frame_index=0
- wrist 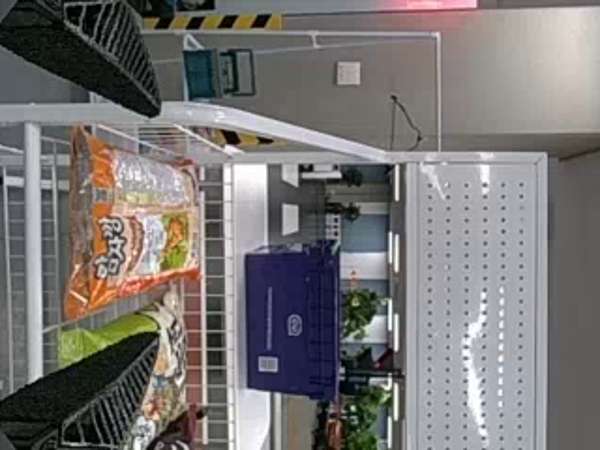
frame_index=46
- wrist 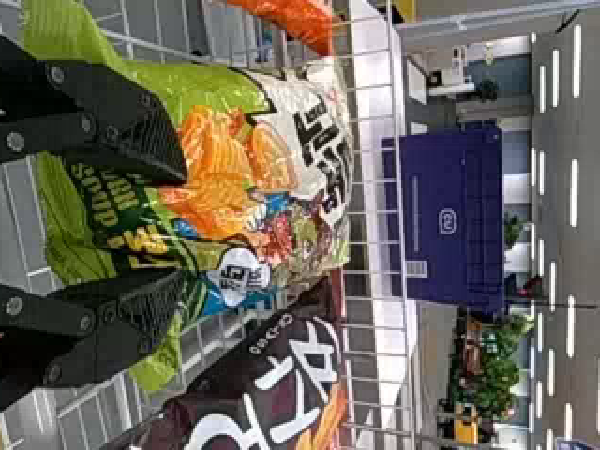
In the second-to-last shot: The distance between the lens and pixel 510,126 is 2.1 m.
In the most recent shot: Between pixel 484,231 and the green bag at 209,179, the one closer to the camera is the green bag at 209,179.
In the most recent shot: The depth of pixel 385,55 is 1.2 m.
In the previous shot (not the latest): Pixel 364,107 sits 2.2 m from the camera.
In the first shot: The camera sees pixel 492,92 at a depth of 2.1 m.
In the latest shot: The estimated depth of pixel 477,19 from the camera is 1.3 m.
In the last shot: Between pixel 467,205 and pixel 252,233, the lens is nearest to pixel 252,233.
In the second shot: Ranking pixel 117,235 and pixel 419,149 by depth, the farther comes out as pixel 419,149.
